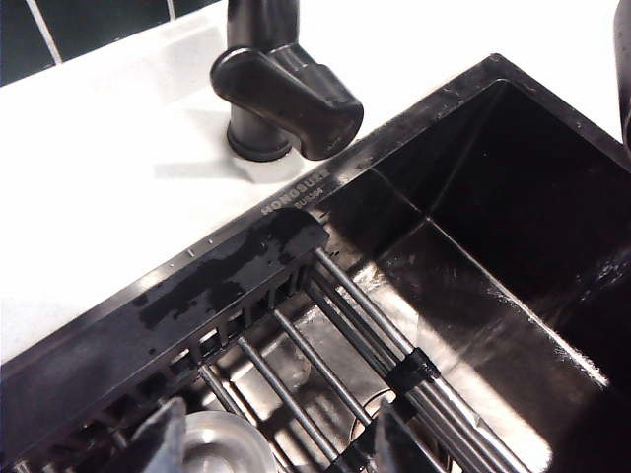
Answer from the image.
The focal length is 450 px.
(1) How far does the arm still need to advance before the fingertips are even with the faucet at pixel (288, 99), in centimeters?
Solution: 13.4
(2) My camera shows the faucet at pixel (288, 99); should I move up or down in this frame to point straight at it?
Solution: up
